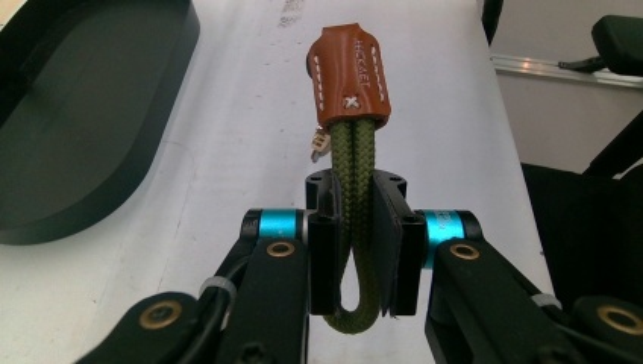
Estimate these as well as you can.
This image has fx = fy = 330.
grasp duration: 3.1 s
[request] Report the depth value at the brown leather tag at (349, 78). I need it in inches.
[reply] About 3.6 in.
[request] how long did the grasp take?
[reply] 3.1 s
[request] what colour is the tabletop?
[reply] White
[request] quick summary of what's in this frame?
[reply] A black gripper with blue accents pinches a green cord loop with a brown leather piece on its end, above a white table with a dark tray at the left.
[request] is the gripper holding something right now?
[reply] Yes, it has a cord loop between its jaws.
